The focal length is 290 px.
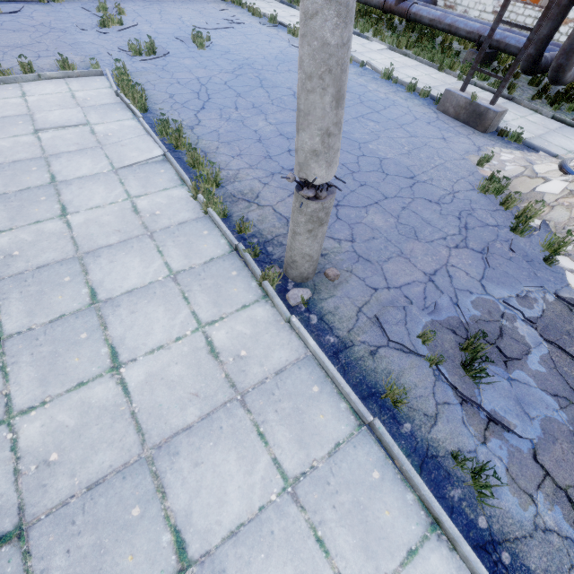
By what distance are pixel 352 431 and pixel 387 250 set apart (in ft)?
9.81

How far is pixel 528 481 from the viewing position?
2.96m

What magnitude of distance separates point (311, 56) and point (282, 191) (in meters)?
3.28

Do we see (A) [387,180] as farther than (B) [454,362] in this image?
Yes

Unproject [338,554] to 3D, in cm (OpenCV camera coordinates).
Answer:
(44, 230, 247)

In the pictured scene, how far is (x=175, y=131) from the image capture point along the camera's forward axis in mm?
5844

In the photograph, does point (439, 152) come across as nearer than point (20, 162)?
No

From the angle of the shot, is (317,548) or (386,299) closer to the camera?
(317,548)

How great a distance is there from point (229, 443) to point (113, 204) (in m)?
4.33

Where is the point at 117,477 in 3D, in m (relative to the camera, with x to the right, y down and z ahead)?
(-1.56, 1.76, 2.64)

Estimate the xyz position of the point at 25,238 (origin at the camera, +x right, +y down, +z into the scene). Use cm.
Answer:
(-389, -73, 427)

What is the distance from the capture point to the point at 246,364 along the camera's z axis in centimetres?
342

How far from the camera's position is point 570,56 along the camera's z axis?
8336 mm

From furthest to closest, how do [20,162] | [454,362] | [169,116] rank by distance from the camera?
[169,116] → [20,162] → [454,362]

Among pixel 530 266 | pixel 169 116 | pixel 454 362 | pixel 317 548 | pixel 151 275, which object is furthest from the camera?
pixel 169 116

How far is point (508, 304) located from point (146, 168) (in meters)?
6.78

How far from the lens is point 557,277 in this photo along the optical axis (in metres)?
4.88

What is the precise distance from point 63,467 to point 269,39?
15411 millimetres

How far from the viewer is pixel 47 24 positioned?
10469 mm

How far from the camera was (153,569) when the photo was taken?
2307 millimetres

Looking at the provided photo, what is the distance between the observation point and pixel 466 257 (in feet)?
16.3

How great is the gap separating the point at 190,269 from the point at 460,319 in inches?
156

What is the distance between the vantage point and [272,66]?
10047 mm
